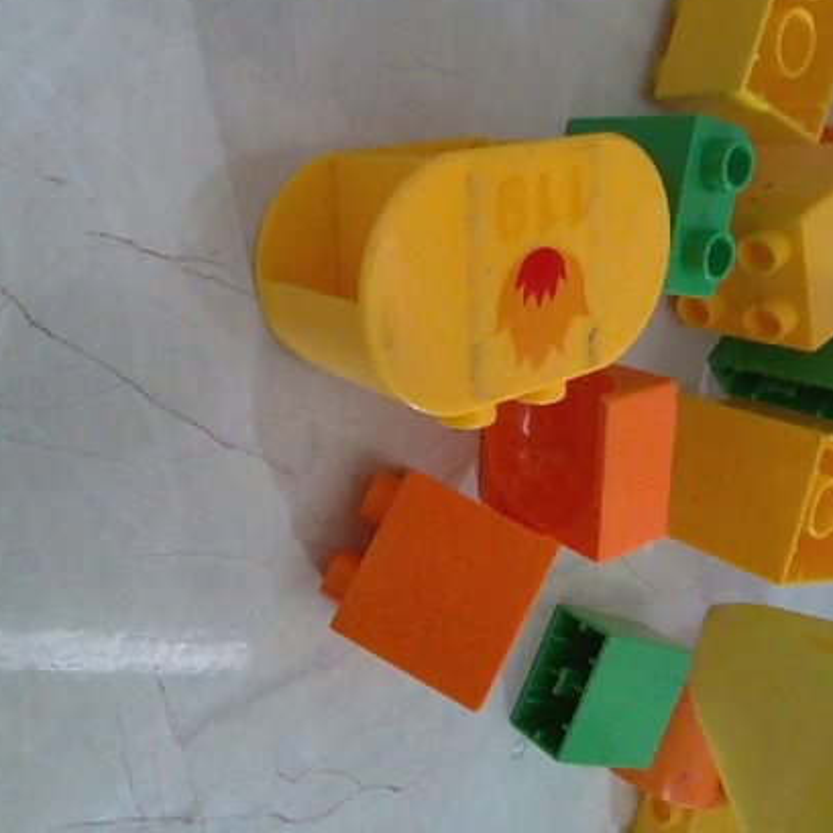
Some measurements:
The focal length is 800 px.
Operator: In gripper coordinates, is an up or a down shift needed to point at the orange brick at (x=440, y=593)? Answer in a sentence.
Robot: In gripper coordinates, the vertical direction toward the orange brick at (x=440, y=593) is down.
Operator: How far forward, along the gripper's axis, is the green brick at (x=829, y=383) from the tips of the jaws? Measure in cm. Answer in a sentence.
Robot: The approach-axis offset between the TCP and the green brick at (x=829, y=383) is 8.7 centimeters.
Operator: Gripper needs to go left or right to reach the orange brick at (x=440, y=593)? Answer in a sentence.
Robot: To reach the orange brick at (x=440, y=593), the hand has to go right.
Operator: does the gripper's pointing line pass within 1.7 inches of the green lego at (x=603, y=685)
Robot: no
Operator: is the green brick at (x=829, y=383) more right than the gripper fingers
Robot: yes
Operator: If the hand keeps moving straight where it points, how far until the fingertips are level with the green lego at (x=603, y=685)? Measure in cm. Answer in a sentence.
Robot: Moving straight along its axis, the tool tip reaches the level of the green lego at (x=603, y=685) after 5.9 centimeters.
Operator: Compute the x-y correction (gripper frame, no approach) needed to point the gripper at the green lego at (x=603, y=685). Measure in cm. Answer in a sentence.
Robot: Aligning the claw with the green lego at (x=603, y=685) in gripper coordinates takes 6.8 centimeters to the right and 7.5 centimeters down.
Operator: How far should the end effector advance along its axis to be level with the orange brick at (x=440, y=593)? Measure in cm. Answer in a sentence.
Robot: The approach-axis offset between the TCP and the orange brick at (x=440, y=593) is 3.6 centimeters.
